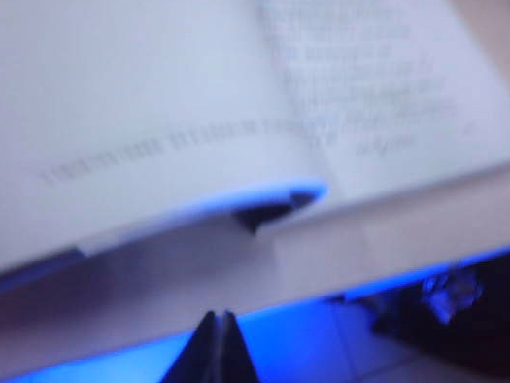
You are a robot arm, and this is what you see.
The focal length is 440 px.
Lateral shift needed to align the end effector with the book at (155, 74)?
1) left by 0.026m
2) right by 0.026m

1

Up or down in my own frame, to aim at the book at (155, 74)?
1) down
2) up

2

